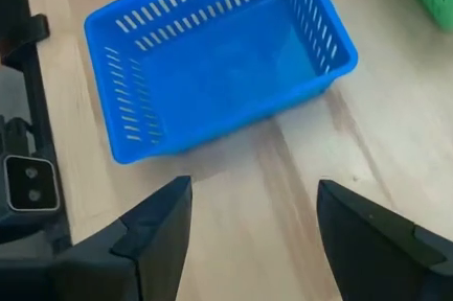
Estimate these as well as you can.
* **gripper tip distance to the blue basket located at (x=219, y=42):** 17.9cm
